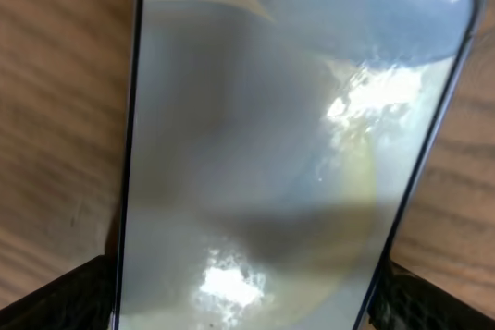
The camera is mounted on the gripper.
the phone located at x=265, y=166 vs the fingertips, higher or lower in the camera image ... Higher.
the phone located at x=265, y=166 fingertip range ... 36 millimeters.
